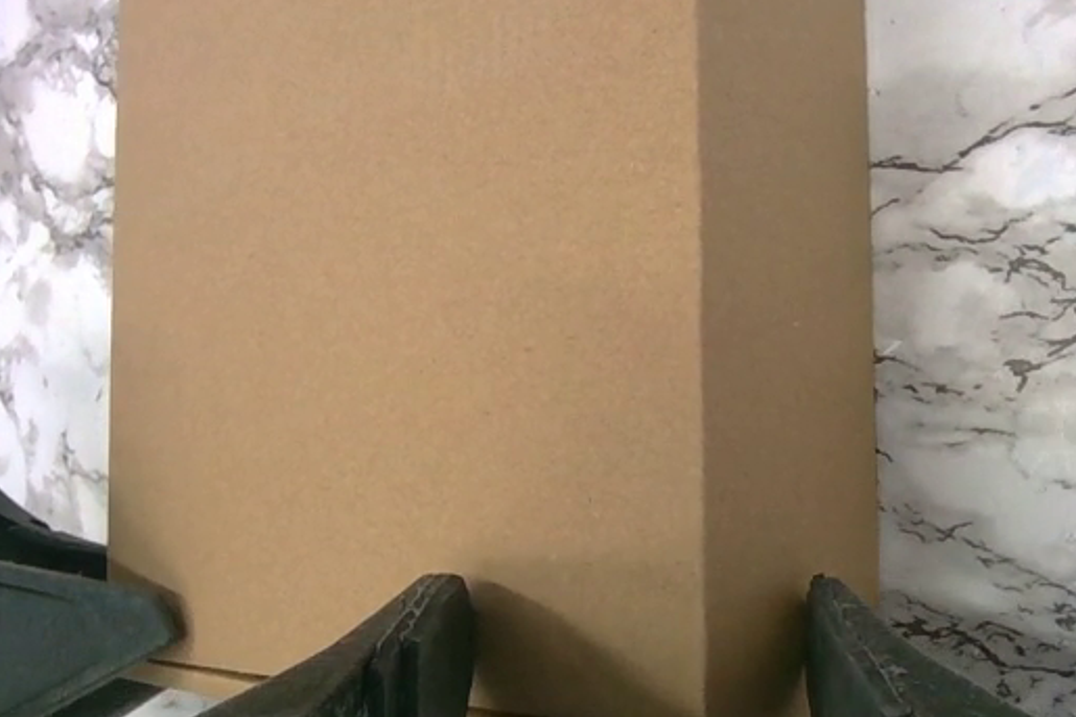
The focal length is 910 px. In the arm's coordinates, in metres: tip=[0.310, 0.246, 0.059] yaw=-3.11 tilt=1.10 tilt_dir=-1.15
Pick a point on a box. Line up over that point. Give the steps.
Box: pixel (494, 201)
Spot straight below the gripper: (636, 598)
Offset right in the picture ~ -0.014 m
Offset up in the picture ~ 0.065 m
Picture right, in the arm's axes = (cos(yaw), sin(yaw)) = (cos(-3.11), sin(-3.11)) = (-1.000, -0.032)
Picture up, in the arm's axes = (-sin(yaw), cos(yaw)) = (0.032, -1.000)
Move = offset right * picture right + offset up * picture up = -0.014 * (-1.000, -0.032) + 0.065 * (0.032, -1.000) = (0.016, -0.065) m
Goal = tip + move = (0.310, 0.246) + (0.016, -0.065) = (0.326, 0.181) m
Length of the move = sqrt(0.016**2 + (-0.065)**2) = 0.067 m
Lined up before the move (within 0.02 m)? 0.067 >= 0.02, so no
